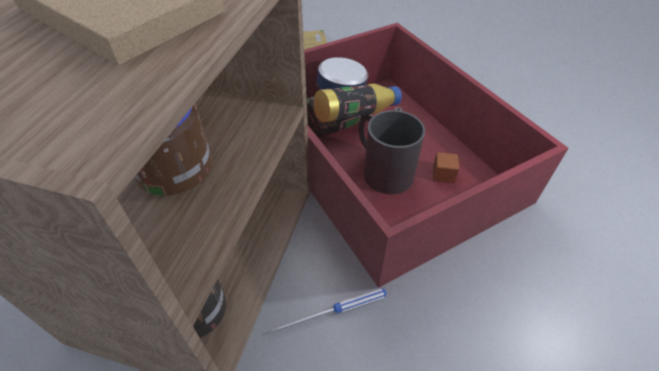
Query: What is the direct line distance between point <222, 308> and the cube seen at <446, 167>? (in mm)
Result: 392 mm.
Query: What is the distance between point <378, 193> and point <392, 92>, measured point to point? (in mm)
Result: 163 mm.
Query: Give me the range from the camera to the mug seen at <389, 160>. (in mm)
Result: 609 mm.
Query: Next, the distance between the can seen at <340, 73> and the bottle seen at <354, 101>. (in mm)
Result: 101 mm.
